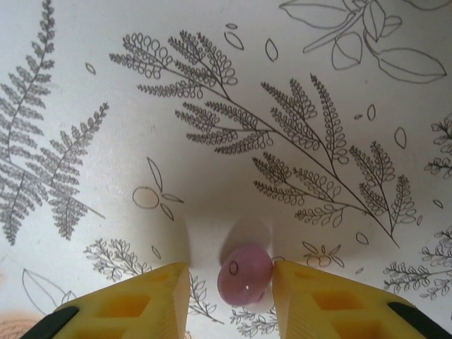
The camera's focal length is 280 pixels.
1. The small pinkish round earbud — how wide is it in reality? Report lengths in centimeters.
1.7
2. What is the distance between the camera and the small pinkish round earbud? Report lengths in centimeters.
9.1
